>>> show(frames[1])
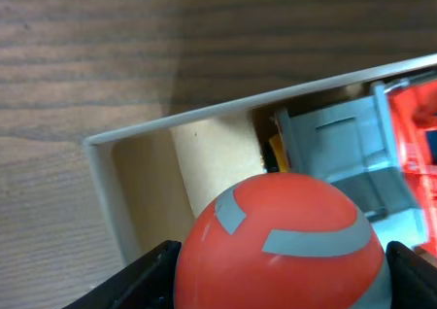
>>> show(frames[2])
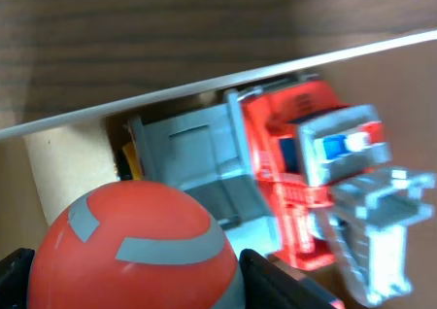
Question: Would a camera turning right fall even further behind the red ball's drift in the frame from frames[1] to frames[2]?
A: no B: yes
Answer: B

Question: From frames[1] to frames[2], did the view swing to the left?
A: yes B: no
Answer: B

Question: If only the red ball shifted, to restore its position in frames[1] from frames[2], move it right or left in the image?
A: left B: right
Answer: B

